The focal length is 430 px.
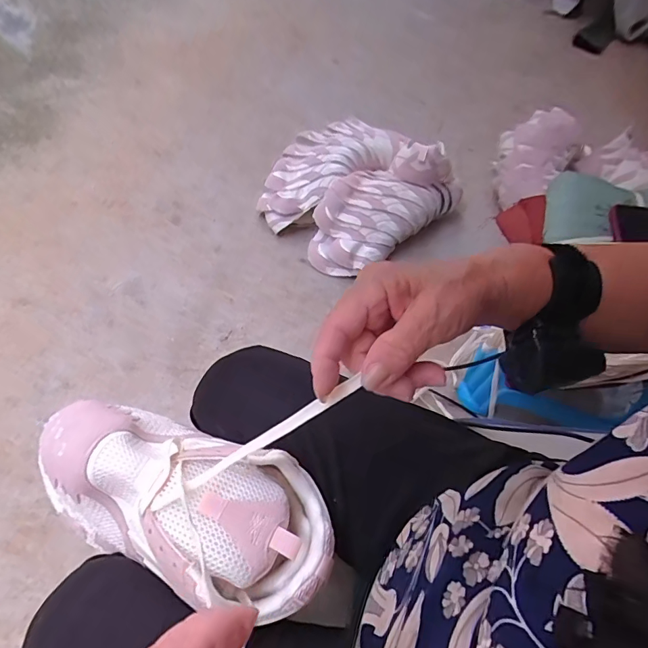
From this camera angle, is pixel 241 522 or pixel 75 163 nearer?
pixel 241 522

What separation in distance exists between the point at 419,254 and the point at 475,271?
2.646ft

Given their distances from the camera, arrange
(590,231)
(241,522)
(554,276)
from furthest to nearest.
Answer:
(590,231) > (241,522) > (554,276)

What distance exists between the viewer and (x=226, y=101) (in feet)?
4.043

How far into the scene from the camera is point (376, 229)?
965 mm

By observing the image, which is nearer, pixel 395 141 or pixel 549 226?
pixel 549 226

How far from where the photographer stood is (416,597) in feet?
0.950

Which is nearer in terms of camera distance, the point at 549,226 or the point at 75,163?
the point at 549,226

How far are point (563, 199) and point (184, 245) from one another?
795mm

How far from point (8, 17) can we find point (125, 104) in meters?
0.665

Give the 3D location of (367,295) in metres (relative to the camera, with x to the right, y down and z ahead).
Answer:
(0.025, -0.016, 0.244)

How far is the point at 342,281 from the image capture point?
0.990 metres

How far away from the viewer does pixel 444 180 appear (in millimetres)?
1003

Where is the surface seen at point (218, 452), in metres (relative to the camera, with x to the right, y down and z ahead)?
(-0.085, 0.104, 0.349)

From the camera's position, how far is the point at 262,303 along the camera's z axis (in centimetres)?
95.6

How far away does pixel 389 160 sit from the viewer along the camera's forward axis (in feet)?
3.533

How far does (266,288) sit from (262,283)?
0.015 meters

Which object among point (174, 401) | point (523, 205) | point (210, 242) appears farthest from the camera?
point (210, 242)

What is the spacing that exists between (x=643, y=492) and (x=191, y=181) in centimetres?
117.0

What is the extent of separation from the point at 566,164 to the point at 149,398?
1.134m

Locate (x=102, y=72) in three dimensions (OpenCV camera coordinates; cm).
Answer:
(-67.6, -76.9, 132.3)

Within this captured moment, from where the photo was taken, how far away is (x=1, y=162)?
1.134 meters

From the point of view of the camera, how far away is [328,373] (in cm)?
24.2
